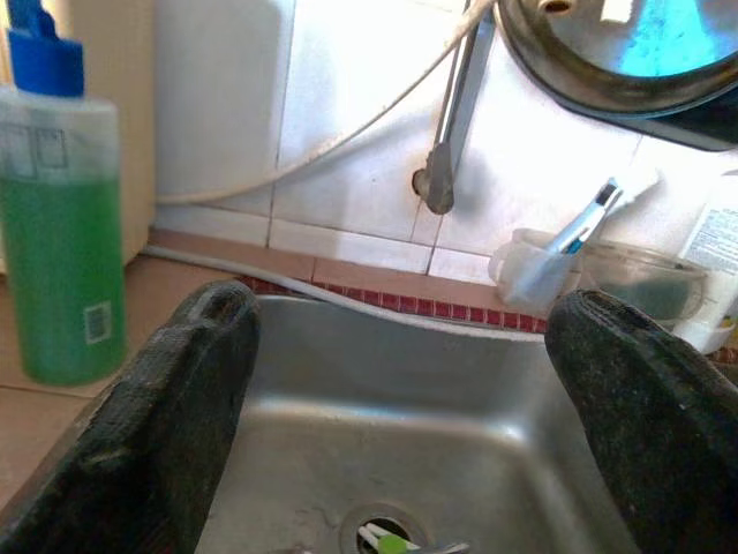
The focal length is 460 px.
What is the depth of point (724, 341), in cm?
52.3
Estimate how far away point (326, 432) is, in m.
0.505
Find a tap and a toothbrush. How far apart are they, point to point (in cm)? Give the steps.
Tap: at (444, 139), depth ≈ 45.7 cm
Toothbrush: at (574, 233), depth ≈ 47.4 cm
Gap in the image plane ≈ 16.5 cm
Depth gap = 47.4 − 45.7 = 1.7 cm
Total distance = √(gap in the image plane² + depth gap²) = √(16.5² + 1.7²) = 16.6 cm
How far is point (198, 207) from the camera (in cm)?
50.2
